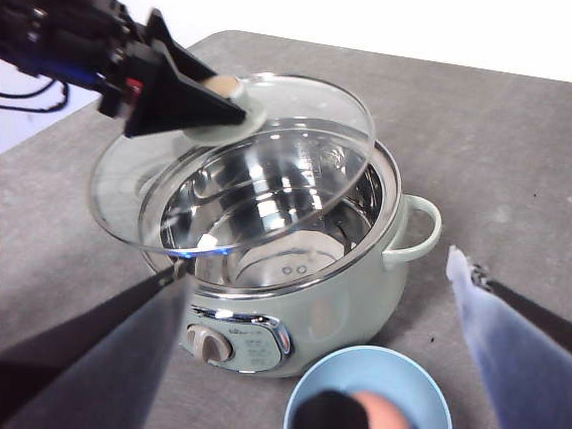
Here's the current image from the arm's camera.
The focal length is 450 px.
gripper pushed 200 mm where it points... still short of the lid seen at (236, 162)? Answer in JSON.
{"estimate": true}

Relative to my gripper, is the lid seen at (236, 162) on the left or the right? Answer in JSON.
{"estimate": "left"}

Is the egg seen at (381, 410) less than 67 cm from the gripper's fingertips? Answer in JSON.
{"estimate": true}

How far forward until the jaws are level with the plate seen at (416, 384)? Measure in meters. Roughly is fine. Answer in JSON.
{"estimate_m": 0.16}

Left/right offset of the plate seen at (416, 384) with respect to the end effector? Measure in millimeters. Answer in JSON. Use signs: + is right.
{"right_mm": 74}

